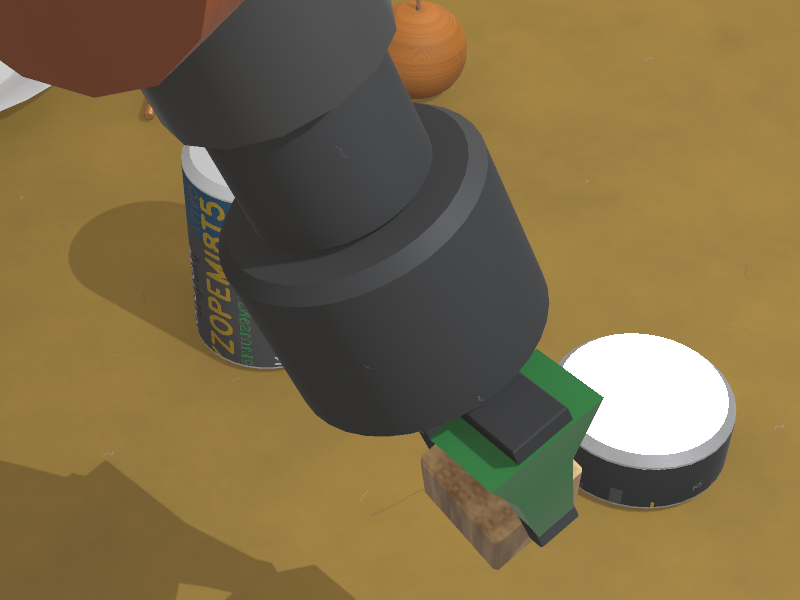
the can @ [651, 420] depth:
27 in
distance from camera to point [745, 475]:
28 in
point [764, 405] observed depth:
29 in
farther from viewpoint point [181, 232] vs point [697, 359]:
Point [181, 232]
point [638, 263] distance to camera:
32 in
camera range to point [112, 409]:
28 in
